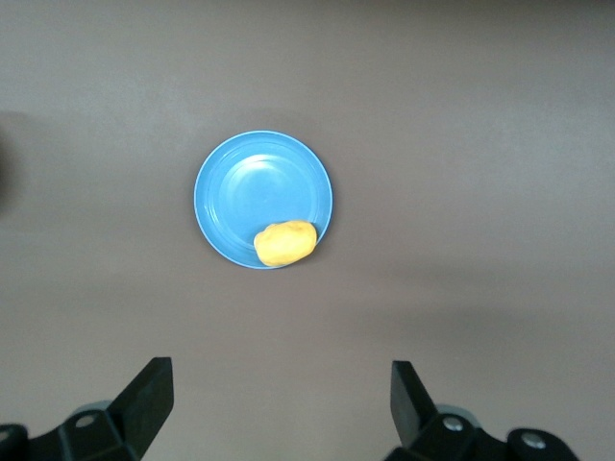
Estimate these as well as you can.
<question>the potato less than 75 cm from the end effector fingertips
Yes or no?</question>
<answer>yes</answer>
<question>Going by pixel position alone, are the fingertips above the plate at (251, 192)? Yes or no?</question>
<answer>No.</answer>
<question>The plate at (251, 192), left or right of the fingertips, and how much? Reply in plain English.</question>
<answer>Estimate: 7.3 cm to the left.</answer>
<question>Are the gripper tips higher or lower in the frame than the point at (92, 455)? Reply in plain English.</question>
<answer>The gripper tips are higher in the frame.</answer>
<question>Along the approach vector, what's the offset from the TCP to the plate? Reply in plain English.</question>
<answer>Something like 40.3 cm.</answer>
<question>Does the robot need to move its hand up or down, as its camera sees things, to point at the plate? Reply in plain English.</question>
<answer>That's a move up.</answer>
